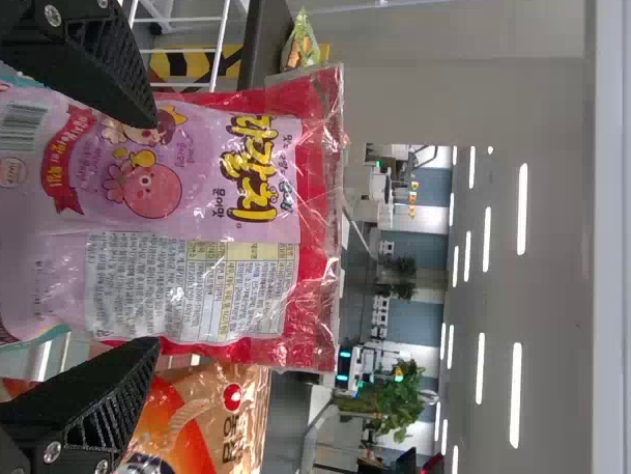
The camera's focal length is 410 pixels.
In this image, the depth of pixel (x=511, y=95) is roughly 166.3 centimeters.
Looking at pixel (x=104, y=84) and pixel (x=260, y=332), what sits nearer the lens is pixel (x=104, y=84).
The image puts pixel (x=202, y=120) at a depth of 20.7 centimeters.
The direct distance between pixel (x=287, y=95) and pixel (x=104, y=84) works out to 13.1 centimeters.
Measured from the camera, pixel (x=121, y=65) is 12.7 centimeters away.
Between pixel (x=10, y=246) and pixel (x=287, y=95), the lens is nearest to pixel (x=10, y=246).
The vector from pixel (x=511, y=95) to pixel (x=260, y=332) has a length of 178.6 centimeters.
